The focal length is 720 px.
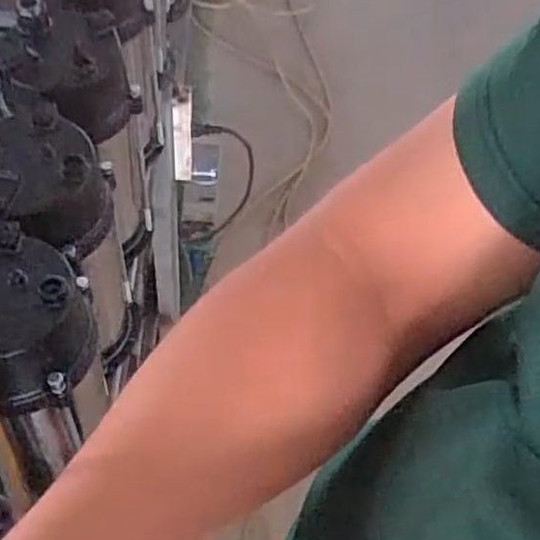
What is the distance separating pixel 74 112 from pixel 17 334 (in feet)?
0.883

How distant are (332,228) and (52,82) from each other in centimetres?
39.7

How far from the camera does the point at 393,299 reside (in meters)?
0.336

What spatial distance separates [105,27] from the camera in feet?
2.218

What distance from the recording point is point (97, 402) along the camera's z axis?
0.701m

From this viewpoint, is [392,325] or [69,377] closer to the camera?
[392,325]

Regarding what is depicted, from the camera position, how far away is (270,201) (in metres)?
1.978

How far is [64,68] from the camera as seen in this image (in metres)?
0.649

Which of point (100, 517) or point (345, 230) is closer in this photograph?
point (100, 517)

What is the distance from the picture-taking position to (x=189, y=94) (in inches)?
49.16

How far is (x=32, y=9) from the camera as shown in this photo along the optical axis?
670 mm

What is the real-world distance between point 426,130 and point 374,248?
0.059 meters

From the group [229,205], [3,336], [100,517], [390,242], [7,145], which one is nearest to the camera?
[100,517]

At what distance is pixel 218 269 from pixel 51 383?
53.76 inches

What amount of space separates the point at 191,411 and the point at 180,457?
0.067 feet

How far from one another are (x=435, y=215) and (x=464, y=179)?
0.061ft

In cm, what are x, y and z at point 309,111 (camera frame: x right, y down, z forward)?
(12.1, -50.3, 241.1)

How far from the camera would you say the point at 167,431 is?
0.308 m

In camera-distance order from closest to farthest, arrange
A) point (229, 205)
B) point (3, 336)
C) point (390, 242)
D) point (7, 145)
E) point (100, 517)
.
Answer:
point (100, 517) → point (390, 242) → point (3, 336) → point (7, 145) → point (229, 205)

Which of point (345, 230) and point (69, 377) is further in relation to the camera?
point (69, 377)

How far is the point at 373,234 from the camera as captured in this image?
339mm

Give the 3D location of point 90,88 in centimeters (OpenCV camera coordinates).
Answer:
(-16.3, -16.3, 66.0)

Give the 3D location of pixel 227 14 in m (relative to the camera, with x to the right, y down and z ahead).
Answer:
(-0.148, -0.855, 2.530)
